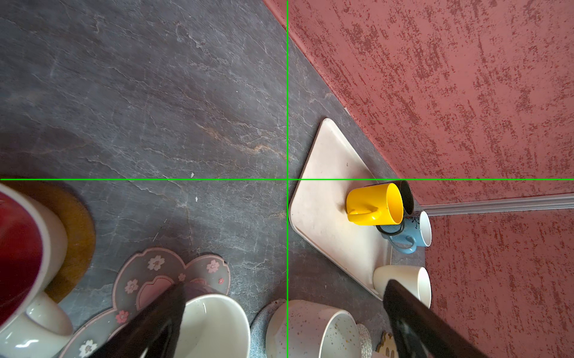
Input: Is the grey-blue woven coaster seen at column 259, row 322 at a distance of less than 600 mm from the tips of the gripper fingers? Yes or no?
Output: Yes
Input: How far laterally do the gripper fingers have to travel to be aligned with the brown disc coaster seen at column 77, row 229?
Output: Left 177 mm
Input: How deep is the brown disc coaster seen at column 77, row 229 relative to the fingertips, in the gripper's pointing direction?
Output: Roughly 78 mm
